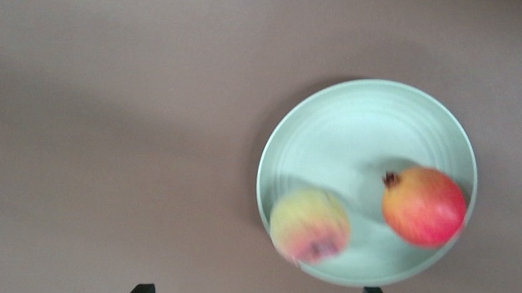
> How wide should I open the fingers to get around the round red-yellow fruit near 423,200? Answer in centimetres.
~7.6 cm
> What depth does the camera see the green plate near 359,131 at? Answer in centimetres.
~36.7 cm
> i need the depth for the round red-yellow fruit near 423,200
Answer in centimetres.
~32.1 cm
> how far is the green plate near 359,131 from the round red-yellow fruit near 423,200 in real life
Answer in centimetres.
~9.6 cm
